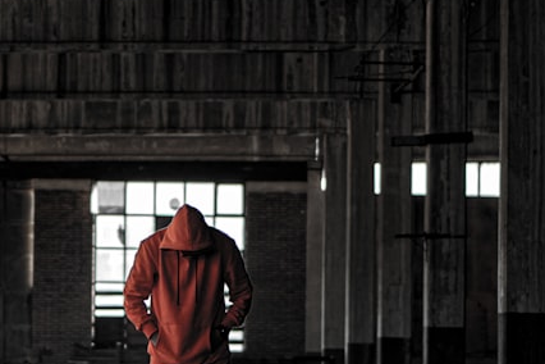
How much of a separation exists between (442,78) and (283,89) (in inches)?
259

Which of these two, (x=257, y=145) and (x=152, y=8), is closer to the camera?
(x=152, y=8)

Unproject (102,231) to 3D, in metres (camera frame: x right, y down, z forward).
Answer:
(-4.14, 1.20, 39.58)

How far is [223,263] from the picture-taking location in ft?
32.7

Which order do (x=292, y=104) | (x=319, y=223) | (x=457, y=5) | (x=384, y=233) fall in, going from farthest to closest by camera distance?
(x=319, y=223) → (x=292, y=104) → (x=384, y=233) → (x=457, y=5)

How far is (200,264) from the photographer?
32.4ft

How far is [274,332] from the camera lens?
39511 millimetres

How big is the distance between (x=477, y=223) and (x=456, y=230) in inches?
665

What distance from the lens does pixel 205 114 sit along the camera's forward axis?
32244mm

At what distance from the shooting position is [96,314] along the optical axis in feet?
129

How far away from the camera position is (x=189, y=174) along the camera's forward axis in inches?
1568

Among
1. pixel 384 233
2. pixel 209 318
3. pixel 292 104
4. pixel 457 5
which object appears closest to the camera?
pixel 209 318

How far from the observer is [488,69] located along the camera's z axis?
2734 centimetres

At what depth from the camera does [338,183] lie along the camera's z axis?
3366 cm

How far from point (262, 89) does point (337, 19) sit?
416 cm

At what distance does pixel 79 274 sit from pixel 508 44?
23547mm

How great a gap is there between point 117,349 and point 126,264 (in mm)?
2165

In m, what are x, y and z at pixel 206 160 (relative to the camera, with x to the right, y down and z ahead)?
(-1.55, -0.50, 38.33)

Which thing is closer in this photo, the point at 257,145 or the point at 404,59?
the point at 404,59

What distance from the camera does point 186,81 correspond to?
27.4 meters

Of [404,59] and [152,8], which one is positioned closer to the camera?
[152,8]

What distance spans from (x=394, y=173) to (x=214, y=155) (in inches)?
488

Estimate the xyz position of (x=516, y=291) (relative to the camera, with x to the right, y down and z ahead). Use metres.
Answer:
(2.54, 1.14, 17.05)
